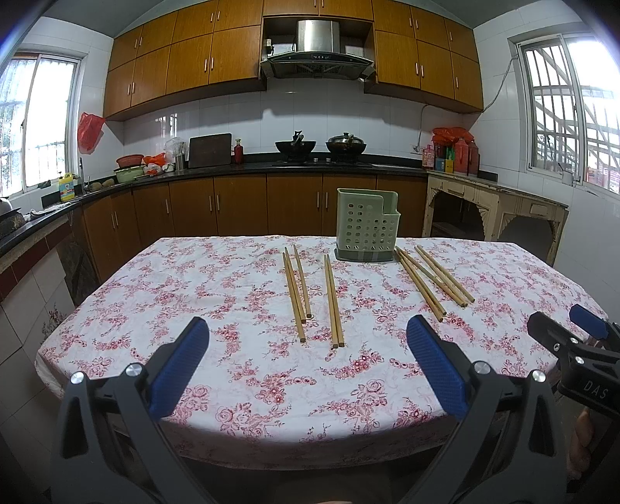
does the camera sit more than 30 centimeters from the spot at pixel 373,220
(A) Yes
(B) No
A

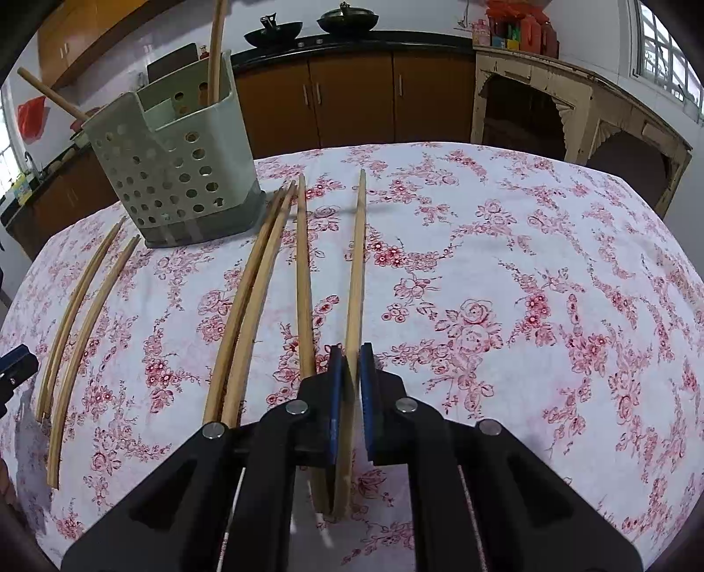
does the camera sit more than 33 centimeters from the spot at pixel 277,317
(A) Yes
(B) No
B

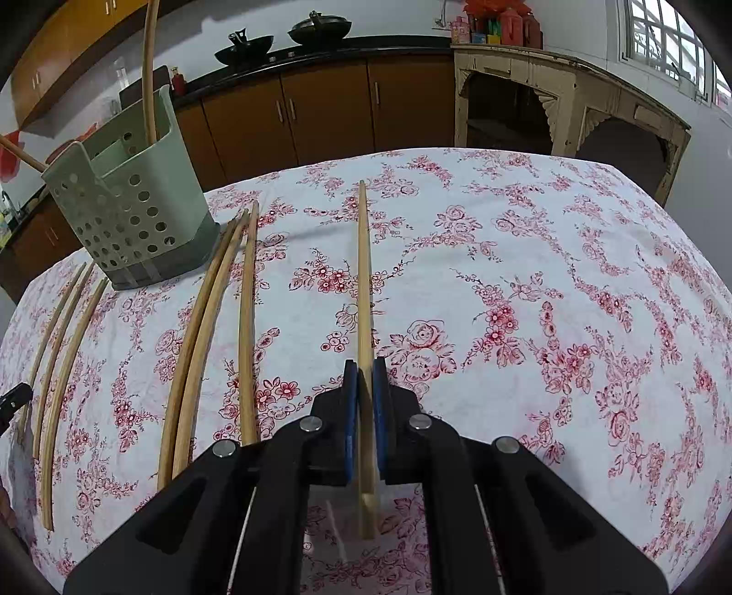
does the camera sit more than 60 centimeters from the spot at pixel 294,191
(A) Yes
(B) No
B

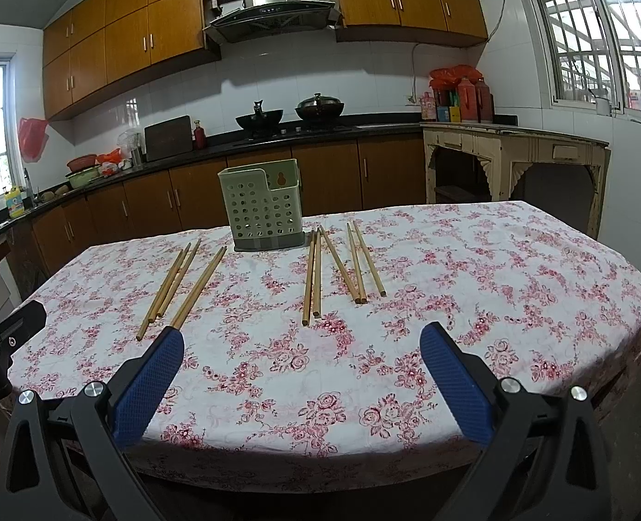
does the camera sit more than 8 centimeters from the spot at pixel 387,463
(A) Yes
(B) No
A

